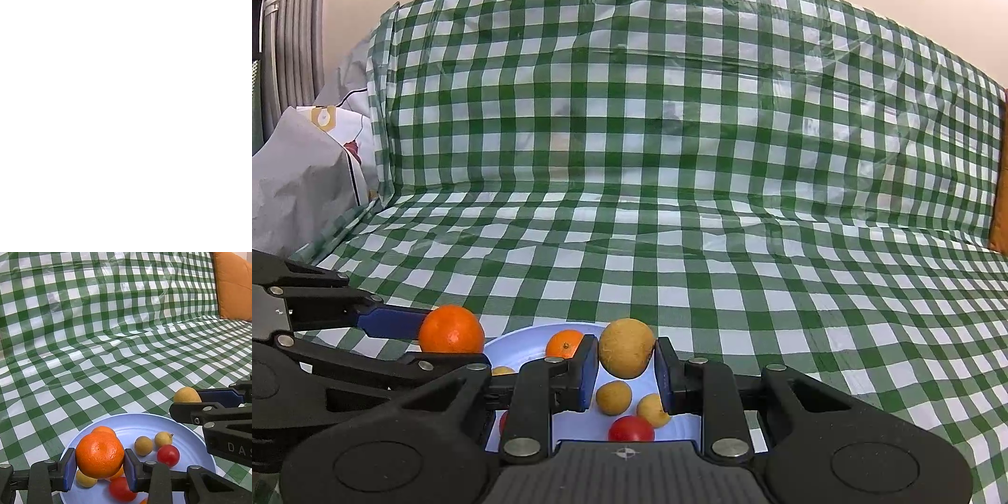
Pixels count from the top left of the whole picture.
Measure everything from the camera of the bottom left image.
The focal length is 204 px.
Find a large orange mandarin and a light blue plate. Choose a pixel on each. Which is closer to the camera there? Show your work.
Large orange mandarin: at (99, 456), depth ≈ 13.8 cm
Light blue plate: at (194, 440), depth ≈ 26.7 cm
Compare the depths: 13.8 < 26.7
Closer to the camera: large orange mandarin
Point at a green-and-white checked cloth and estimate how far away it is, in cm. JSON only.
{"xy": [79, 344], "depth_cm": 57.1}
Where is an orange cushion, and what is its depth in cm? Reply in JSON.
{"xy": [238, 284], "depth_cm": 76.6}
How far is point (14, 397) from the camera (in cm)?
39.5
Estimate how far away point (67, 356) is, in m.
0.510
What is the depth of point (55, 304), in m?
0.512
